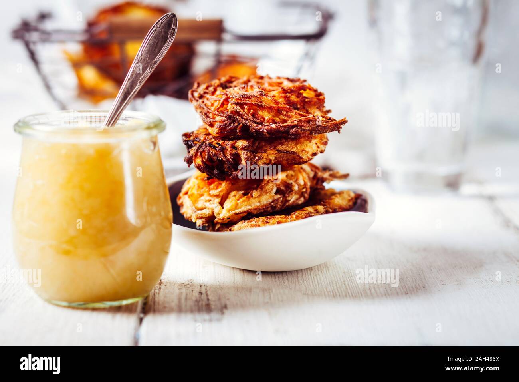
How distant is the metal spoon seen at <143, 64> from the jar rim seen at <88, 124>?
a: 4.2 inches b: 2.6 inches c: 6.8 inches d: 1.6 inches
d
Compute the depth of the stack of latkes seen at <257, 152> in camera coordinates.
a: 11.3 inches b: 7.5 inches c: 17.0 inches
c
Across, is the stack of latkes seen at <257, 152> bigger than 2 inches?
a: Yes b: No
a
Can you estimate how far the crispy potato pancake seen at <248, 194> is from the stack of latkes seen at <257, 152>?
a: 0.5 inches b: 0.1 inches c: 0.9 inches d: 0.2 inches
c
